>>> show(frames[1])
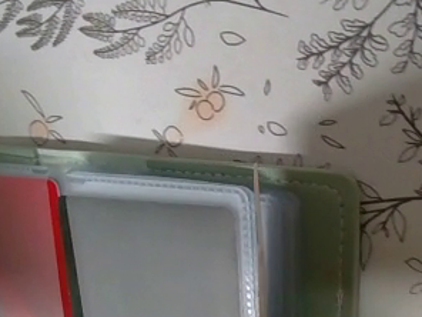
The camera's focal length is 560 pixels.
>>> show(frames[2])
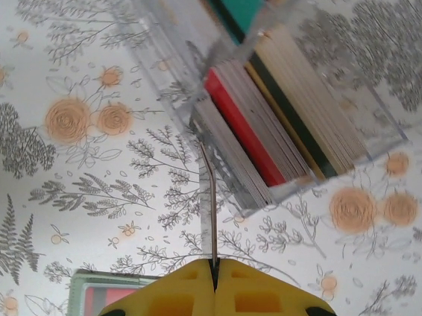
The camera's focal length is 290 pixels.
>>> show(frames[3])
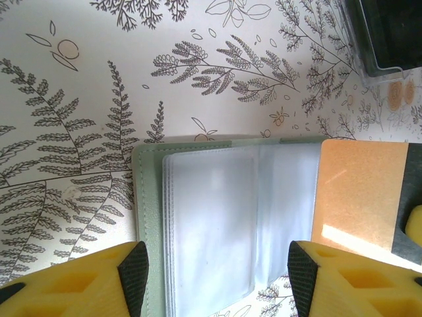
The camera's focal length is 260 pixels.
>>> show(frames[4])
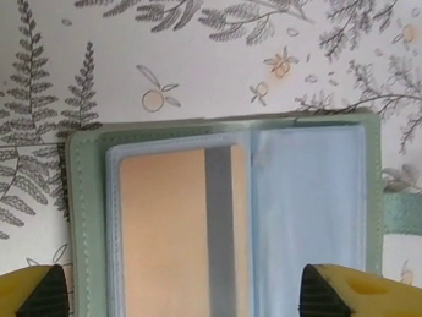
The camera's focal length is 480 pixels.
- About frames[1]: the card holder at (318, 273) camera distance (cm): 12.6
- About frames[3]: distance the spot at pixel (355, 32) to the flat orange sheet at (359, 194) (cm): 16.0
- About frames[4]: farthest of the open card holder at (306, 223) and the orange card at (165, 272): open card holder
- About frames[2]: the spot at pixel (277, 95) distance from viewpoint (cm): 16.8
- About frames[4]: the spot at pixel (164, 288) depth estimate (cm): 17.0
